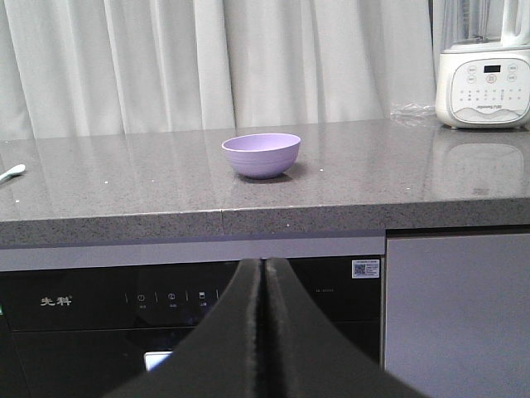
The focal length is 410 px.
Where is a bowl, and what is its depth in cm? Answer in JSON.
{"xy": [260, 157], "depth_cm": 62.8}
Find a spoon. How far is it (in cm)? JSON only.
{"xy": [19, 169], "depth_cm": 81.9}
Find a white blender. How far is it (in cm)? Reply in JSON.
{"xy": [483, 91], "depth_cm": 84.6}
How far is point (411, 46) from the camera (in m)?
1.088
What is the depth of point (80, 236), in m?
0.584
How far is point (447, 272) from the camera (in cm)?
58.6
